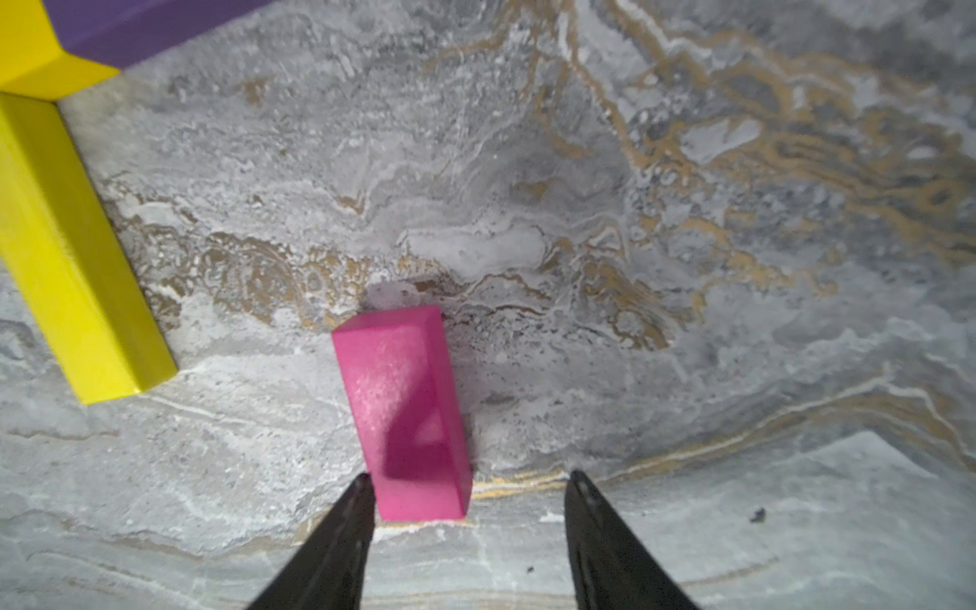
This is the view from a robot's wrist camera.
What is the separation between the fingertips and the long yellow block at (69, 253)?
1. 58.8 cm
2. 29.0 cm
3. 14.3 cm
3.
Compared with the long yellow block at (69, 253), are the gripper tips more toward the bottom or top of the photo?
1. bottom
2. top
1.
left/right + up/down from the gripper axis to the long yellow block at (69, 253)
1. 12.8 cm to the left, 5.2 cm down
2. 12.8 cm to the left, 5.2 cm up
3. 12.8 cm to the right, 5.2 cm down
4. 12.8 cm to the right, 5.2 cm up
2.
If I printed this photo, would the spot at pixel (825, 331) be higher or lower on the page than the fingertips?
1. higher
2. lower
1.
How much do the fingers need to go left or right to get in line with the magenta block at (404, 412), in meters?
0.020 m to the left
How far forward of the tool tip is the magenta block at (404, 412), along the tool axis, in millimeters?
10 mm
